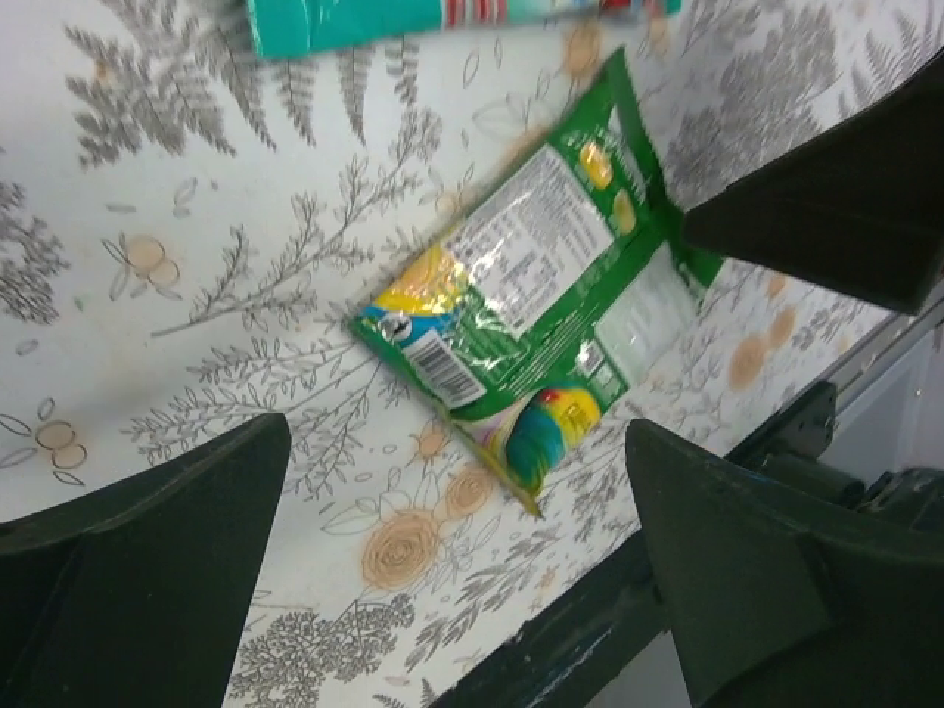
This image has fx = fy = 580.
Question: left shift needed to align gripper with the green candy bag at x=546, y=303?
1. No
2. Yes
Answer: 1. No

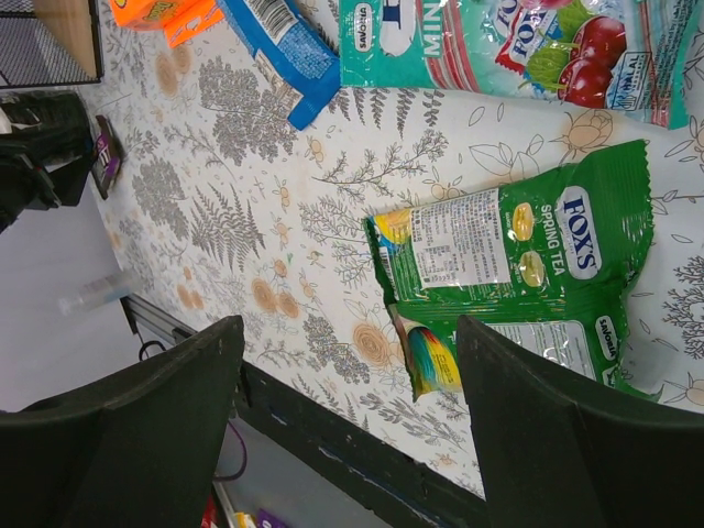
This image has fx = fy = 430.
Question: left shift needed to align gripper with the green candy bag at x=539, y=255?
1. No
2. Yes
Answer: 1. No

